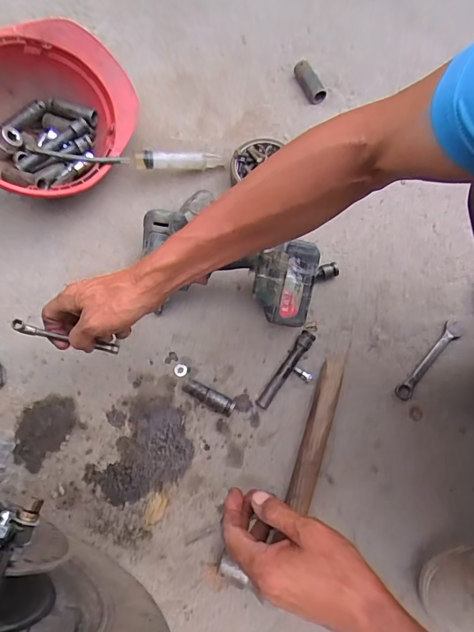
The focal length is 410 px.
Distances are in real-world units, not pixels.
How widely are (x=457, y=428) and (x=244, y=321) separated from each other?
34.0 centimetres

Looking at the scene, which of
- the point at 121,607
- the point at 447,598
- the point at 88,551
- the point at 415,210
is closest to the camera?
the point at 121,607

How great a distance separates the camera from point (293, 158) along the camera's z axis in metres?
0.369

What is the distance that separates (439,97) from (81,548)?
53.3 cm

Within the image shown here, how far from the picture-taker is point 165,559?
529mm

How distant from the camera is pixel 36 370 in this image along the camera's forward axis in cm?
59.6

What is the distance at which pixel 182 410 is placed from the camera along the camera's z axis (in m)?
0.587

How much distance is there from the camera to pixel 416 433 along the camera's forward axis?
1.907ft

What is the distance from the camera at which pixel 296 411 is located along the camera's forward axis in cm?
58.2

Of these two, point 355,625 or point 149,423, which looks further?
point 149,423

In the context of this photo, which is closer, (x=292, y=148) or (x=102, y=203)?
(x=292, y=148)

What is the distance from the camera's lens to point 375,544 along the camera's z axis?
20.88 inches

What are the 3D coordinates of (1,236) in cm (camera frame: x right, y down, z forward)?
(-37.0, -12.5, 64.9)

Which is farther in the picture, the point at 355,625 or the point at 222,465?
the point at 222,465

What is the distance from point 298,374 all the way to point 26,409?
1.274 feet

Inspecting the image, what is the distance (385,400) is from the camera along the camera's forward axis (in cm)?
58.9

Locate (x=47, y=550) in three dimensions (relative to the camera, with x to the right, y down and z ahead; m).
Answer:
(-0.154, 0.191, 0.336)

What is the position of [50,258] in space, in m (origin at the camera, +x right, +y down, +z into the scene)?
(-0.293, -0.091, 0.650)

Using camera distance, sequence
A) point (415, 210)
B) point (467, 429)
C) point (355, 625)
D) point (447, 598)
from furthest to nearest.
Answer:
1. point (415, 210)
2. point (467, 429)
3. point (447, 598)
4. point (355, 625)

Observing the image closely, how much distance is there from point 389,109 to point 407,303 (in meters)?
0.358

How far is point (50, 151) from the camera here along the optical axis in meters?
0.627

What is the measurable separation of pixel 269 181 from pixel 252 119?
1.431 ft

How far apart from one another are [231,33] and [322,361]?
631mm
